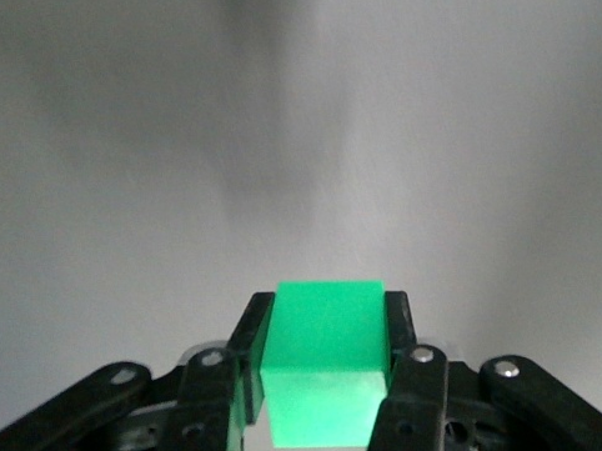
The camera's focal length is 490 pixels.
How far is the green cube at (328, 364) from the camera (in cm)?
12.8
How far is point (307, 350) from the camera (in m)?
0.132
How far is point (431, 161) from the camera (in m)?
0.259
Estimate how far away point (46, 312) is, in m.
0.287
